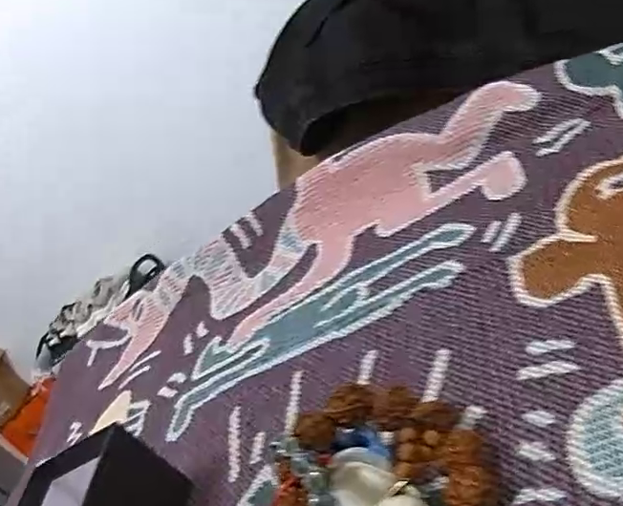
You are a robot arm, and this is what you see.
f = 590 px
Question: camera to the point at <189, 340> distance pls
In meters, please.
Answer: 0.484 meters

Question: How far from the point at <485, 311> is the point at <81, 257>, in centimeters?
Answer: 206.6 centimeters

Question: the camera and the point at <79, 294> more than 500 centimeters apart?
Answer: nope

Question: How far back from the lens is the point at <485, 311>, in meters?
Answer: 0.275 meters

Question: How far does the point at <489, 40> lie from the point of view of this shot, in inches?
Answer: 22.2 inches

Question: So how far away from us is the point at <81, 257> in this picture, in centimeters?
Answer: 210.8 centimeters

